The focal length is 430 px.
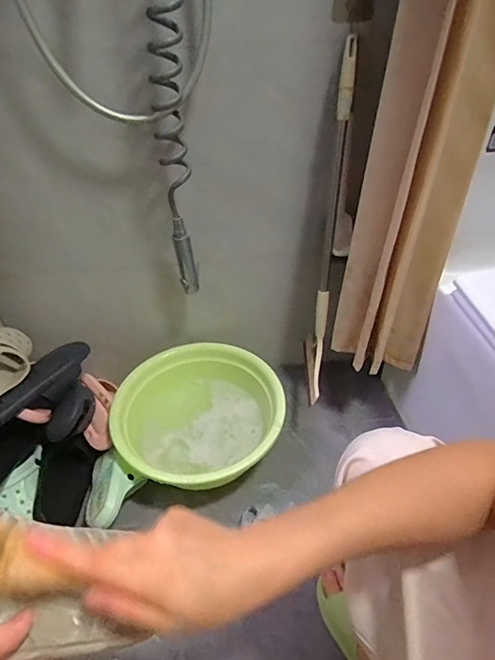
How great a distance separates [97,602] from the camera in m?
0.281

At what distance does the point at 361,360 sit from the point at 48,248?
2.295 ft

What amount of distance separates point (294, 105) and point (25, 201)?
1.783 ft

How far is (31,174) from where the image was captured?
31.64 inches

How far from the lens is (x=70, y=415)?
2.886 ft

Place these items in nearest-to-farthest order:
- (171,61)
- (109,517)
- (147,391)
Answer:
(171,61) < (109,517) < (147,391)

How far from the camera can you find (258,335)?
1079 millimetres

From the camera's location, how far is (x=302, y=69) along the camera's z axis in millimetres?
703

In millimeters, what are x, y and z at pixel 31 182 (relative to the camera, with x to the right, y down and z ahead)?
(-412, -281, 815)

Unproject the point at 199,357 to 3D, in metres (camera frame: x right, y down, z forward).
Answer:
(-0.114, 0.067, 1.027)

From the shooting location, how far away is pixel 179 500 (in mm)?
884

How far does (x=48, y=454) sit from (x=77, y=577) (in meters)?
0.769

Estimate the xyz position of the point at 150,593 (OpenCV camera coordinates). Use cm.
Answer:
(-6.3, 17.2, 27.8)

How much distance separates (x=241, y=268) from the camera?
0.999 m

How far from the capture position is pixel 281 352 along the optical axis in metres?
1.113

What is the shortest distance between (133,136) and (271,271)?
409 mm

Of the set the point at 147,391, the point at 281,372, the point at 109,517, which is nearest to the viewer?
the point at 109,517

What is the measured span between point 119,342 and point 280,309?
40.8cm

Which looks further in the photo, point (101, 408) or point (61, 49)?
point (101, 408)

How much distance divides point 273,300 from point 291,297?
0.144 feet

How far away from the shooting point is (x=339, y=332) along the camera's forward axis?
91.9 centimetres

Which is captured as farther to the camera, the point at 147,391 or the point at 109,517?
the point at 147,391

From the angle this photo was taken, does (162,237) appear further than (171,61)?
Yes
